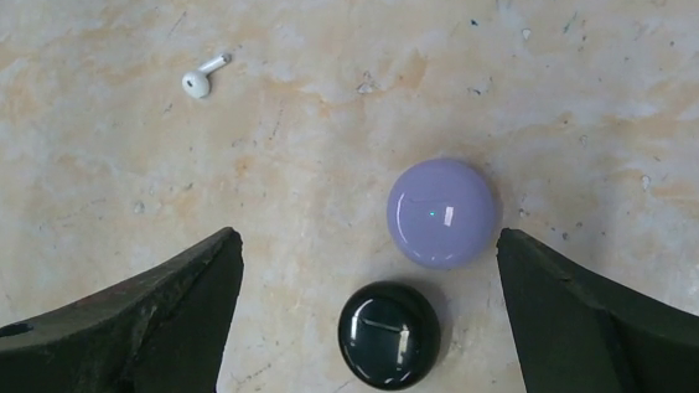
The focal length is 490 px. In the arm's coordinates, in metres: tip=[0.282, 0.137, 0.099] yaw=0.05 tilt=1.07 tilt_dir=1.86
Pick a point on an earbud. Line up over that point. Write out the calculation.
Earbud: at (195, 81)
Going straight down, the gripper lands at: (436, 239)
Gap right in the image ≈ -0.149 m
Gap up in the image ≈ 0.092 m
Image right, in the arm's axes = (cos(yaw), sin(yaw)) = (cos(0.05), sin(0.05)) = (0.999, 0.050)
Image up, in the arm's axes = (-sin(yaw), cos(yaw)) = (-0.050, 0.999)
Move = gap right * image right + gap up * image up = -0.149 * (0.999, 0.050) + 0.092 * (-0.050, 0.999) = (-0.153, 0.084) m
Target = tip + move = (0.282, 0.137) + (-0.153, 0.084) = (0.129, 0.221) m
Distance to move = sqrt((-0.153)^2 + 0.084^2) = 0.175 m
Already lined up (within 0.02 m)? 0.175 >= 0.02, so no
